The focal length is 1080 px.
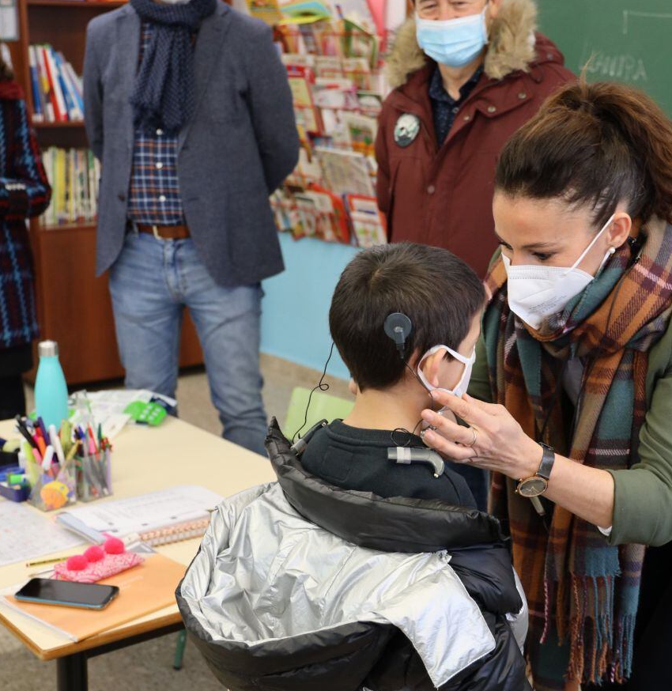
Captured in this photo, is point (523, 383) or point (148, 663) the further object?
point (148, 663)

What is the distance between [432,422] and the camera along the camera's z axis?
134 cm

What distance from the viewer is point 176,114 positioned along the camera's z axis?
9.51 feet

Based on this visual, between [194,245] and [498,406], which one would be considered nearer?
[498,406]

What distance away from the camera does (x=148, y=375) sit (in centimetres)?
304

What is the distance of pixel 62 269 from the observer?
4666 mm

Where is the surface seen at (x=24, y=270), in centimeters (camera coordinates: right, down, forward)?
(-90, -22, 311)

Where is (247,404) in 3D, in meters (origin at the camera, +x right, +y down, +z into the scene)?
(-0.25, 0.17, 3.07)

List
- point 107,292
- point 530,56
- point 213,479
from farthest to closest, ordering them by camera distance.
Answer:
point 107,292, point 530,56, point 213,479

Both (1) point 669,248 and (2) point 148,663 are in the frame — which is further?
(2) point 148,663

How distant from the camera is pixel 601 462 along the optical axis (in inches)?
60.5

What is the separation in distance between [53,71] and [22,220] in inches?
66.5

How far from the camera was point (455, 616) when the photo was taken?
123 cm

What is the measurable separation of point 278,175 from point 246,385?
2.08ft

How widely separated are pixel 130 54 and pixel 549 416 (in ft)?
6.01

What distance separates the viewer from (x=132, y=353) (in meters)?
3.04

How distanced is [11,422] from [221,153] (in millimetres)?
949

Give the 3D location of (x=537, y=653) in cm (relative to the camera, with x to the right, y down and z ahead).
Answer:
(32, 48, 173)

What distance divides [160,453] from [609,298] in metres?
1.17

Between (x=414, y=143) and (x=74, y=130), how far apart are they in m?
2.57

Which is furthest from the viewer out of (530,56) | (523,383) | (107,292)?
(107,292)

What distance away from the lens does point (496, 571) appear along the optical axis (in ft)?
4.32

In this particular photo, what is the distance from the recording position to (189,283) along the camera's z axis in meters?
2.97
